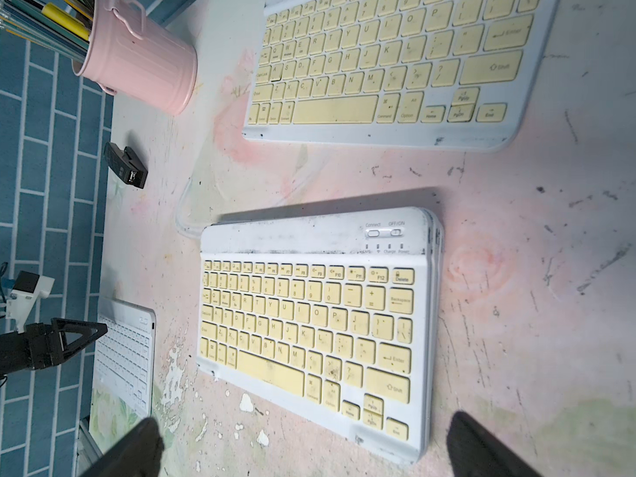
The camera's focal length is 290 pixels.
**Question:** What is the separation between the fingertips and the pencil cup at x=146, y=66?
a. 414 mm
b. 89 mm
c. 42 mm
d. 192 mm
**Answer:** a. 414 mm

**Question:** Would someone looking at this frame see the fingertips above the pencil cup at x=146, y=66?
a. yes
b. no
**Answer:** b. no

